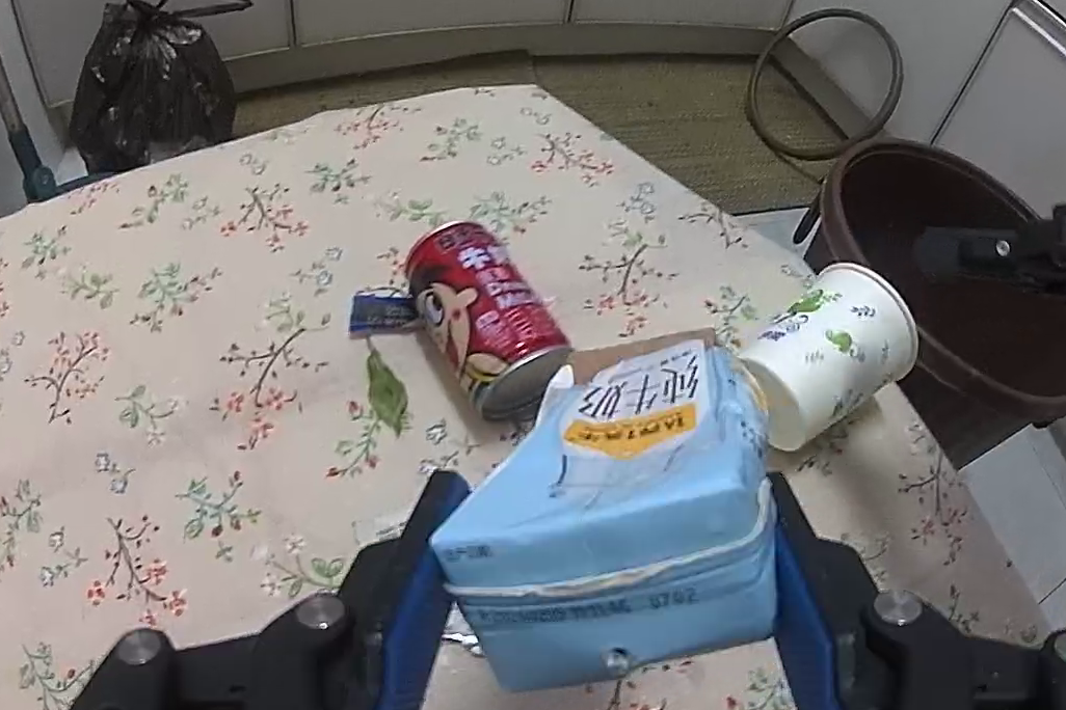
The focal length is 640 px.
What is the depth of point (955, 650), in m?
0.063
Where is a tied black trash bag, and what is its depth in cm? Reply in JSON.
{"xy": [151, 76], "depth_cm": 51.2}
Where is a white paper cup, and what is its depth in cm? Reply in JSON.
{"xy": [831, 356], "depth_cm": 26.6}
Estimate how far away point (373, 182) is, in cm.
36.9
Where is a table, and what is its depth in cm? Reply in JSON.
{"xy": [114, 403], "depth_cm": 24.5}
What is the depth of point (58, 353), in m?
0.246
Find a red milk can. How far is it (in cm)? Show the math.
Position in the image: (488, 320)
Opposite edges: (440, 353), (534, 292)
Size in the image = sqrt((534 - 440)^2 + (353 - 292)^2) = 112 px
True size: about 4.9 cm
Distance = focal length * true size / size in the image = 640 * 4.9 / 112 = 28.0 cm
